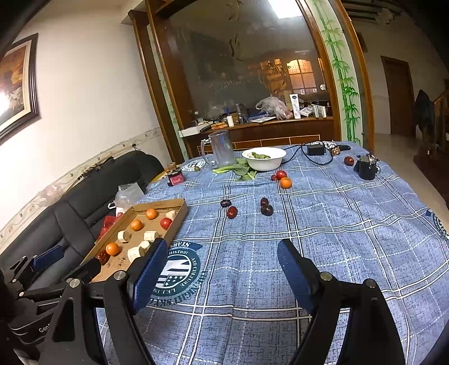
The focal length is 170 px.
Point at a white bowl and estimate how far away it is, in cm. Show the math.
Pixel: (261, 164)
Edges: (246, 159), (282, 159)
Span in the image = 282 − 246 = 36 px
True span ≈ 11.6 cm
Depth = focal length × true span / span in the image = 170 × 11.6 / 36 = 54.8 cm
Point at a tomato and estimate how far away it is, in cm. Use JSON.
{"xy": [165, 222], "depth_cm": 39.9}
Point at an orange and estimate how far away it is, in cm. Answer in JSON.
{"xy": [286, 183], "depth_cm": 43.4}
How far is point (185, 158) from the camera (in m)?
1.779
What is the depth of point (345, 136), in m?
0.939
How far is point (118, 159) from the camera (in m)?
1.268
